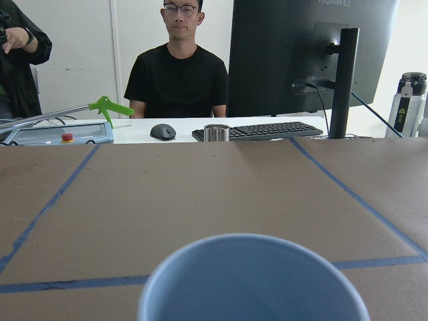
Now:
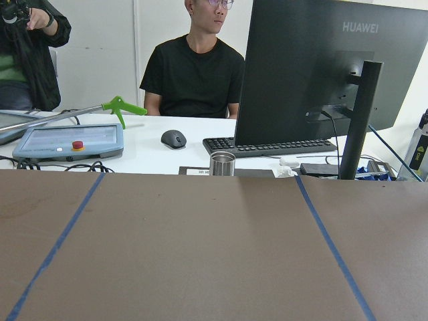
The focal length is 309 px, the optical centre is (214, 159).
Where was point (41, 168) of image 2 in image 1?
hidden
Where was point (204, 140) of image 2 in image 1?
[193, 131]
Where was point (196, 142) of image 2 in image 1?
[185, 135]
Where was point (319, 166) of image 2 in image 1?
hidden
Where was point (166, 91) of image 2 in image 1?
[150, 98]
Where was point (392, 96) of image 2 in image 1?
[369, 70]
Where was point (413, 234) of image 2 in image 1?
[408, 168]
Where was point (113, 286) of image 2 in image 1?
[123, 215]
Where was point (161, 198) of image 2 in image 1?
[161, 157]
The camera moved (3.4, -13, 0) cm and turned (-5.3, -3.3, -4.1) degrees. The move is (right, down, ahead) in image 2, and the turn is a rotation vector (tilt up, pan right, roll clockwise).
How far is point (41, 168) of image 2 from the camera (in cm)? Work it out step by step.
Same point in image 1: hidden, so can't triangulate
Depth ≈ 83.9 cm
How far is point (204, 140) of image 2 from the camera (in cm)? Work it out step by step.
Same point in image 1: (193, 131)
Lens distortion: small
Without the rotation = (193, 131) rotated by (5.3, 3.3, 4.1) degrees = (214, 101)
Disparity in y = 101 − 140 = -39 px
Pixels from centre = 101 − 159 = -58 px
Depth = (focal length × move down − pixels from centre × move ahead) / disparity = (309 × (-13) − (-58) × 0) / (-39) = (-4017 − 0) / (-39) = -4017 / (-39) = 103.0 cm
